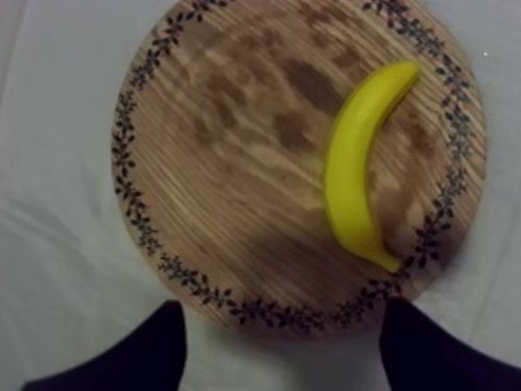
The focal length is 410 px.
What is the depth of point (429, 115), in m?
0.284
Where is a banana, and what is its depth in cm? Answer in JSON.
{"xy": [379, 94], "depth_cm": 26.8}
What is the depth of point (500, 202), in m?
0.277
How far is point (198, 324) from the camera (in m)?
0.364
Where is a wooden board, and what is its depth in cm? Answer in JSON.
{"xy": [254, 61], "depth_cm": 32.4}
